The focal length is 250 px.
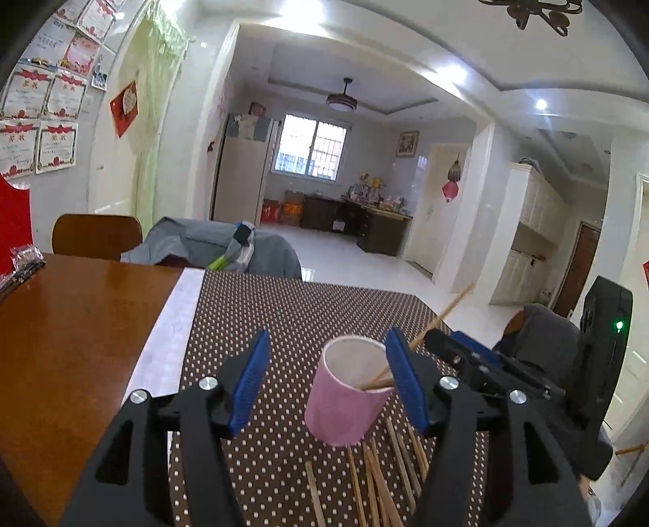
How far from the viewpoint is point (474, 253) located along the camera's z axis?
276.6 centimetres

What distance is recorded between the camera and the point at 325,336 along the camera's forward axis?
42.5 centimetres

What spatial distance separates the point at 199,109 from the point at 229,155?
4.929ft

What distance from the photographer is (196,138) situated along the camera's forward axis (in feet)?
5.33

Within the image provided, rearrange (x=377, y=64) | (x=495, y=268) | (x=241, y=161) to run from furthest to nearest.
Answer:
(x=241, y=161) > (x=495, y=268) > (x=377, y=64)

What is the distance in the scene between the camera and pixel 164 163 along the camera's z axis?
1611 millimetres

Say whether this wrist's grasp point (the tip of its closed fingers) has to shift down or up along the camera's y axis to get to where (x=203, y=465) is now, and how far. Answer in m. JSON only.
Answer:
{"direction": "down", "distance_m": 0.021}

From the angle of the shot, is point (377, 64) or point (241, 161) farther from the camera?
point (241, 161)

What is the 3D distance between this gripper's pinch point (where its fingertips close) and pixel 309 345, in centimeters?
27.3

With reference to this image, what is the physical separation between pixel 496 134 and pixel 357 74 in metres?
2.00

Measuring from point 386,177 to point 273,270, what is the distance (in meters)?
4.44

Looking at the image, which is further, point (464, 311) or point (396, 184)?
point (396, 184)

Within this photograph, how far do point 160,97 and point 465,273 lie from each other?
3.71 meters

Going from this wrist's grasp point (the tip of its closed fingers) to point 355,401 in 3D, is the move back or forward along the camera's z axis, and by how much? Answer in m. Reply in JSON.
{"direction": "forward", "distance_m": 0.066}

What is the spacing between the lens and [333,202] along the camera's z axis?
4368 mm

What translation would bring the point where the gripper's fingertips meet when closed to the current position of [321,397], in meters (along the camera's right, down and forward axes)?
(-0.004, 0.086, 0.086)

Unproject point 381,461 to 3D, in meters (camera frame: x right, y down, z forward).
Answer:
(0.061, 0.210, 0.213)

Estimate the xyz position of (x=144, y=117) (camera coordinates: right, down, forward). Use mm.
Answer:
(-1365, -1154, 1229)

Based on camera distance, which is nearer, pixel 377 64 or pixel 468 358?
pixel 468 358

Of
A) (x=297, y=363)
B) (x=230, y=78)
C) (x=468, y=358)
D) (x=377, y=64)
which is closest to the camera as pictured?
(x=468, y=358)

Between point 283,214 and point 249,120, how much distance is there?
187.0 cm

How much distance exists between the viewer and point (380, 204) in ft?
12.98

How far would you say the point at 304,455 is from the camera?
8.19 inches

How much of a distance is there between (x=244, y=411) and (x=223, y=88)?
290.2 centimetres

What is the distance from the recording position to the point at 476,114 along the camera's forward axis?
2.14 meters

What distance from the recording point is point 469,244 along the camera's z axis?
8.818ft

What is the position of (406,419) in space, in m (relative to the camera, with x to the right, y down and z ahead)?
(0.107, 0.198, 0.279)
